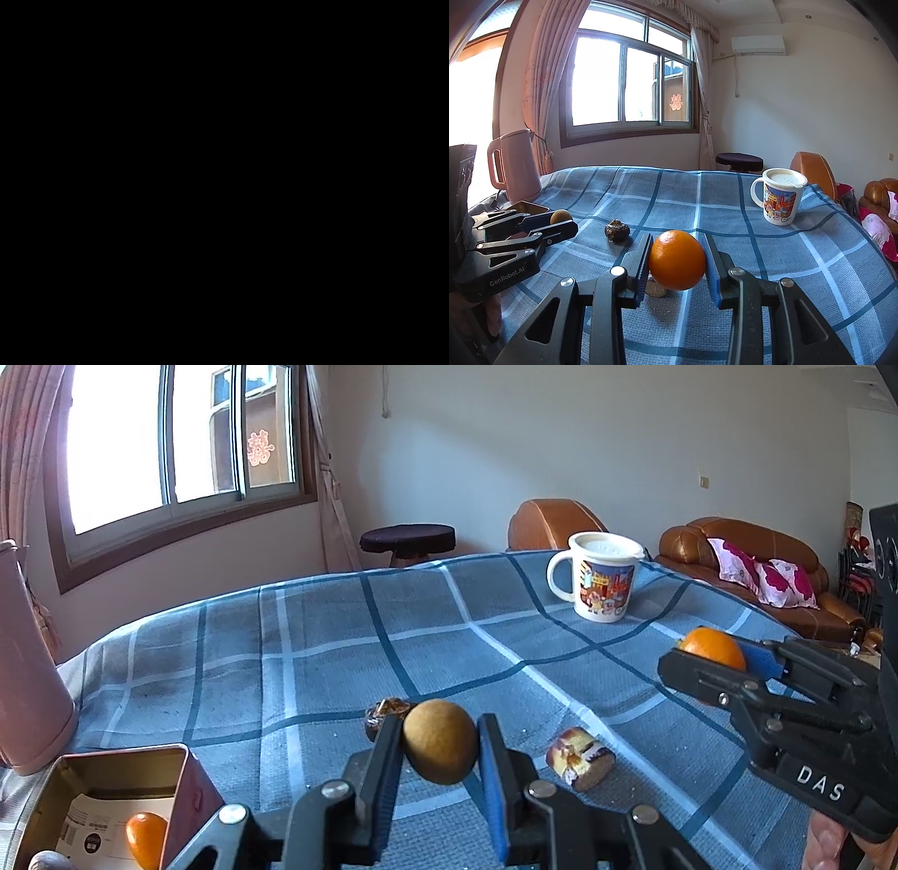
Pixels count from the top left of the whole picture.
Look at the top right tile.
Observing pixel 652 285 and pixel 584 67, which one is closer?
pixel 652 285

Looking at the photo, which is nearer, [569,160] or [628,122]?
[569,160]

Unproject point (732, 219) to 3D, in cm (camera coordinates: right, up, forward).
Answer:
(11.7, -5.3, 33.7)

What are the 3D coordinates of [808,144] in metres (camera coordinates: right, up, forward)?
(1.722, 0.631, 1.663)

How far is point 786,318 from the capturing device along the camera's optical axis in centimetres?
4.2

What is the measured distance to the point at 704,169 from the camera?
8.161 ft

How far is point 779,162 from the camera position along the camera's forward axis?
2020mm

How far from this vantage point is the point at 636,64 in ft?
4.58

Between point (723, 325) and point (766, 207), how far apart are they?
25.5cm

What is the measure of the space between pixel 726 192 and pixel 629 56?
174.8 cm

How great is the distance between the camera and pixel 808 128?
5.251 ft

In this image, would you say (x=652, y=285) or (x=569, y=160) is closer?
(x=652, y=285)

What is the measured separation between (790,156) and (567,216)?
2.45 meters

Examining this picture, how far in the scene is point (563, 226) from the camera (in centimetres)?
14.0

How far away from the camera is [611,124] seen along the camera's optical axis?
1.39 m

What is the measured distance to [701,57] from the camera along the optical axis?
1748mm

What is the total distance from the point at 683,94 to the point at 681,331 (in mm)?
2465
